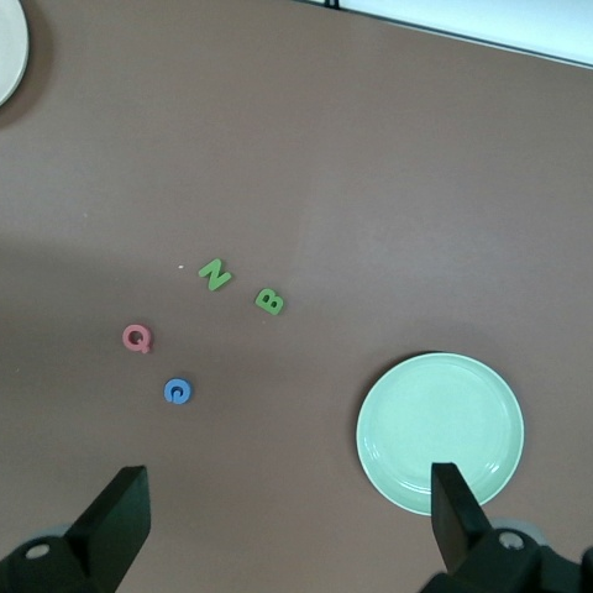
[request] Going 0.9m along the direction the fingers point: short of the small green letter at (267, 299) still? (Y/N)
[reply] N.
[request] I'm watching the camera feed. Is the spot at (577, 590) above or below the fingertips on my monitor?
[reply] Below.
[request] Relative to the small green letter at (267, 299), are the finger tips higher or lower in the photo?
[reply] Lower.
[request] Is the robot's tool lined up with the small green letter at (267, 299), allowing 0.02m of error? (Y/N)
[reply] N.
